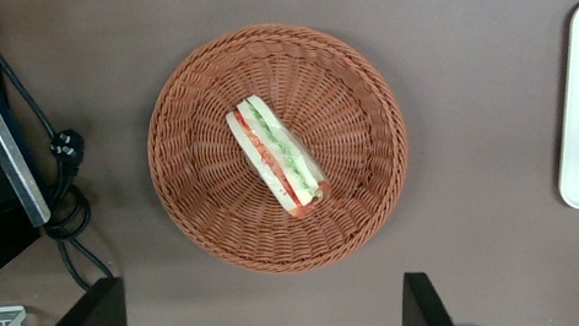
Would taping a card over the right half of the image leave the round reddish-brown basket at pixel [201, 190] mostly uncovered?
Yes.
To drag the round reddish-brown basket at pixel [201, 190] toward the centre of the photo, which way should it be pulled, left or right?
Right.
